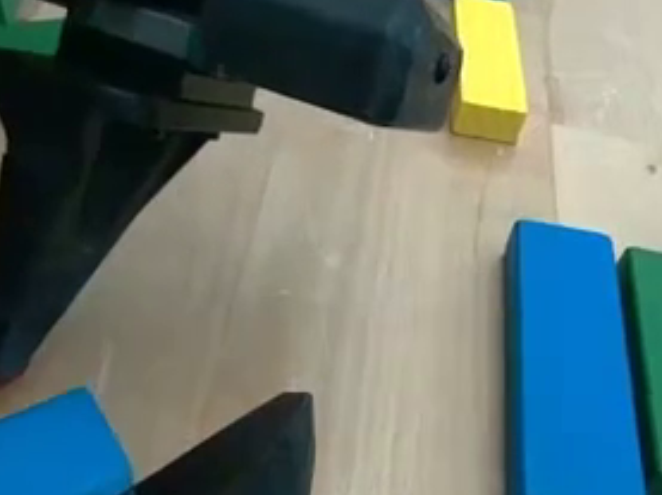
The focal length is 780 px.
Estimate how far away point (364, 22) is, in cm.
11.1
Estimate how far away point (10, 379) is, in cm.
17.0
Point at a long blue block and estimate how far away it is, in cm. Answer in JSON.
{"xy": [572, 429], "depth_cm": 18.6}
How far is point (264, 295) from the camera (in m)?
0.210
